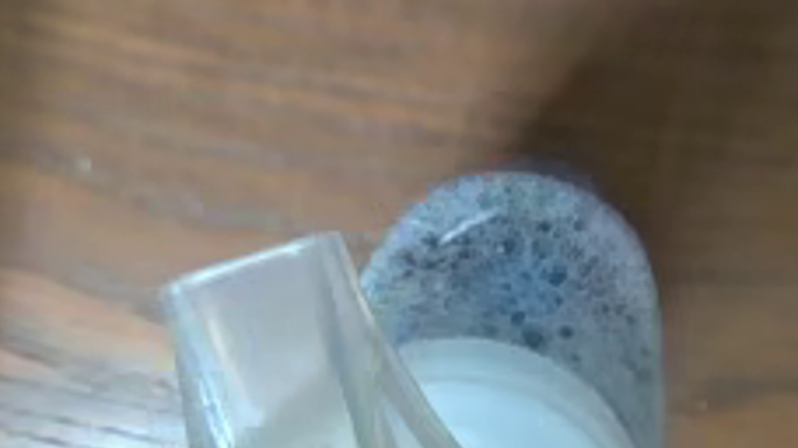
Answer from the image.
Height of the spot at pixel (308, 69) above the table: 0 millimetres
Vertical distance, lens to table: 270 millimetres
